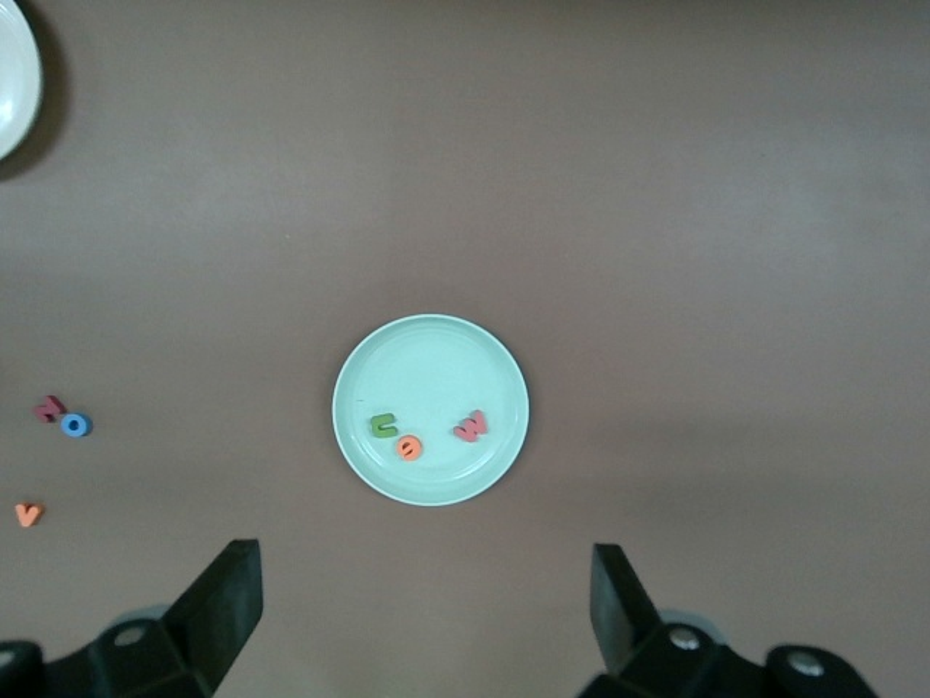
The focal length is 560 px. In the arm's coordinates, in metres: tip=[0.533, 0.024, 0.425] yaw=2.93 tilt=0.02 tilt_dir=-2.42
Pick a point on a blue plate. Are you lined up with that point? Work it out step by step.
Blue plate: pixel (427, 370)
Going straight down, the gripper lands at: (450, 367)
Error right in the picture ≈ -0.023 m
Error up in the picture ≈ -0.002 m
Picture right, in the arm's axes = (cos(yaw), sin(yaw)) = (cos(2.93), sin(2.93)) = (-0.978, 0.210)
Picture up, in the arm's axes = (-sin(yaw), cos(yaw)) = (-0.210, -0.978)
Move = error right * picture right + error up * picture up = -0.023 * (-0.978, 0.210) + (-0.002) * (-0.210, -0.978) = (0.023, -0.003) m
Target = tip + move = (0.533, 0.024) + (0.023, -0.003) = (0.556, 0.021) m
Distance to move = sqrt(0.023^2 + (-0.003)^2) = 0.023 m
Lined up (within 0.02 m)? 0.023 >= 0.02, so no
